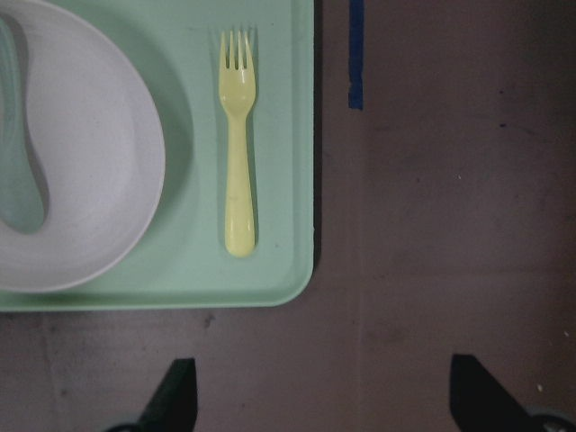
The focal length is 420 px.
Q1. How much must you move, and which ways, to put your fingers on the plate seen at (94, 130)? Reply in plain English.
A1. In gripper coordinates, the offset from the fingertips to the plate seen at (94, 130) is 15.2 centimeters left, 10.5 centimeters up and 14.7 centimeters forward.

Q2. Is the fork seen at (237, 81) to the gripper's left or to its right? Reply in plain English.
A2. The lateral correction needed for the fork seen at (237, 81) is to the left.

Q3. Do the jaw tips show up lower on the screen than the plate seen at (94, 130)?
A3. Yes.

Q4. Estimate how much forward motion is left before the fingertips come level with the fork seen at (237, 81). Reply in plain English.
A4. Measured along the approach axis, the fingertips are short of the fork seen at (237, 81) by 14.3 centimeters.

